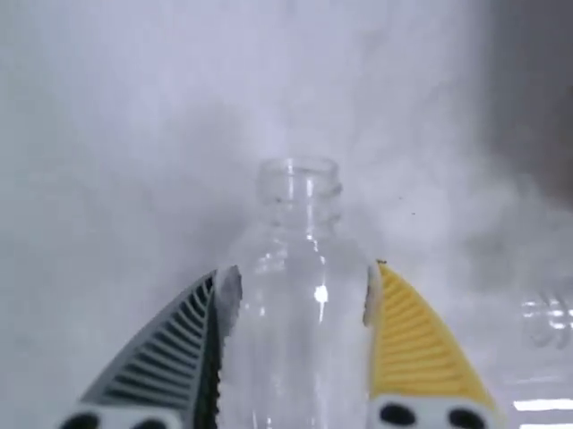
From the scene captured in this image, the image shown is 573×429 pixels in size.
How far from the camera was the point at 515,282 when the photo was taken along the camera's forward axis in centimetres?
13.3

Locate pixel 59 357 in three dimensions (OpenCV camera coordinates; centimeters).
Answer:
(-8.2, 5.1, 14.5)

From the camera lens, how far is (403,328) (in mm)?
120

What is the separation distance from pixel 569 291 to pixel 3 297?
0.194 m

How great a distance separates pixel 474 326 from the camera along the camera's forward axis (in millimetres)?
136

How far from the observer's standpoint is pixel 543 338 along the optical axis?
0.442ft

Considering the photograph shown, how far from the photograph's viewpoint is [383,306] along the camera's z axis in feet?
0.423

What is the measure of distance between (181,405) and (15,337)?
0.290 ft

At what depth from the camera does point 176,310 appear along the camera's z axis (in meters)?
0.126

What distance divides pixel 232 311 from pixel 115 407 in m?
0.047

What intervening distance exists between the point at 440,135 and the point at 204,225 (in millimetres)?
82

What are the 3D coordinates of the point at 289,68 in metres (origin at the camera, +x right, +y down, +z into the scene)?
(0.001, -0.046, 0.128)

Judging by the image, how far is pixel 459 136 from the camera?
128mm

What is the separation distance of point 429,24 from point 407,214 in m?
0.059

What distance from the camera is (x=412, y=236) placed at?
0.133m

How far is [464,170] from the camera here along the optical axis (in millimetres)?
129

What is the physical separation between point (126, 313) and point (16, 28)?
0.332 feet

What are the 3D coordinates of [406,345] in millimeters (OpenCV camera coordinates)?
(33, 37, 113)
